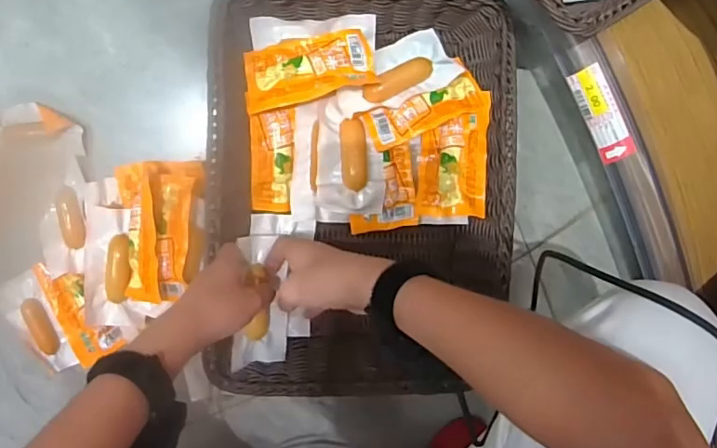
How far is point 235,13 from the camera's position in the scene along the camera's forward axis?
1.636ft

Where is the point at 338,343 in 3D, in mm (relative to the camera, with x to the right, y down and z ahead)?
(-17, 123, 584)

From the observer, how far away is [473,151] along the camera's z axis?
1.791 feet

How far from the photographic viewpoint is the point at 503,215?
21.54 inches

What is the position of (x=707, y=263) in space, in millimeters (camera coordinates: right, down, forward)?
(390, 53, 545)

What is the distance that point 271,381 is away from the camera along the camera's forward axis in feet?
1.781

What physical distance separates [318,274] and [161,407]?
15.1 centimetres

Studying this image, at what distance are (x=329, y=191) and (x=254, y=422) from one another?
272 millimetres

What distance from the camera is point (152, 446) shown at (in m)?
0.356

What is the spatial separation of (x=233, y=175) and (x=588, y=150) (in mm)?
407

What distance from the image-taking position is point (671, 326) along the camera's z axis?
323 millimetres

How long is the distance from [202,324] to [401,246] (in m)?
0.268

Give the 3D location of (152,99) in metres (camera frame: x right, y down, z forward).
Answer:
(-0.210, -0.129, 0.556)

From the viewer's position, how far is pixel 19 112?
0.526 metres

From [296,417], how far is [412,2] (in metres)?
0.449

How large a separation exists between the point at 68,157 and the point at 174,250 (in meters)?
0.160

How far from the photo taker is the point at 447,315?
0.352 m

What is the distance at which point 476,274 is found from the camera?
0.573 m
